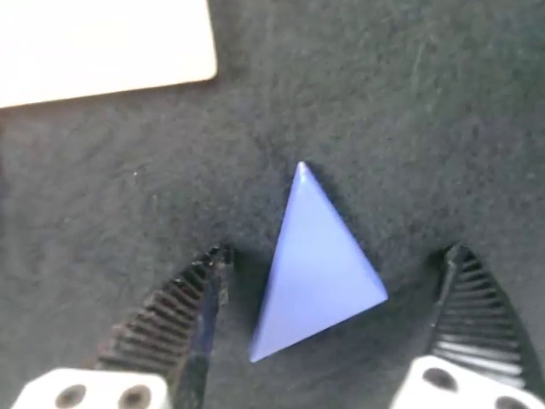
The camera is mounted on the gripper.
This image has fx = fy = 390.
(1) Tell me which of the point at x=98, y=92 and the violet-blue triangle seen at x=315, y=263 is more distant from the lens.
Solution: violet-blue triangle seen at x=315, y=263
(2) Depth of the point at x=151, y=146 from the viewer (cm)? Number only.
Solution: 10.0
(3) Checking: how far is the point at x=341, y=192 from my camera right now (cm)? Number only.
Solution: 10.7
(4) Compared with the point at x=276, y=131, is the point at x=148, y=14 closer to the camera? Yes or no?
Solution: yes
(5) Where along the depth axis is the point at x=78, y=191, counting from the camera (cm)? Number only.
Solution: 10.6
(6) Please report the distance between the lens and the point at x=223, y=30. Answer in cm. Number only.
Solution: 8.9
(7) Compute the norm of the vector from the point at x=148, y=14 to the violet-blue triangle seen at x=315, y=263. Answer in cm. Number only.
Solution: 7.5
